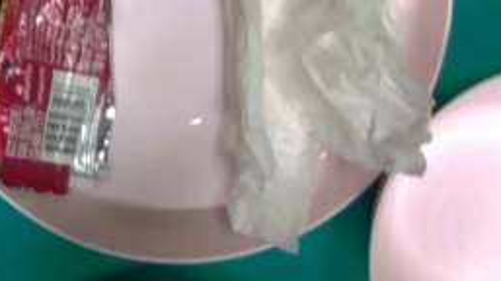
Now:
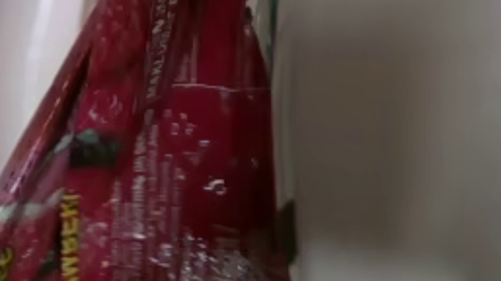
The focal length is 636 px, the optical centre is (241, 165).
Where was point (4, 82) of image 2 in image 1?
out of view
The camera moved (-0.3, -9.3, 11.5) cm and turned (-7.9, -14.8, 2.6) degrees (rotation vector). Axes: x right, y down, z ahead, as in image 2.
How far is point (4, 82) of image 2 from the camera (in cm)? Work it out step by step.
Match in image 1: out of view, so can't triangulate
Depth ≈ 10.8 cm
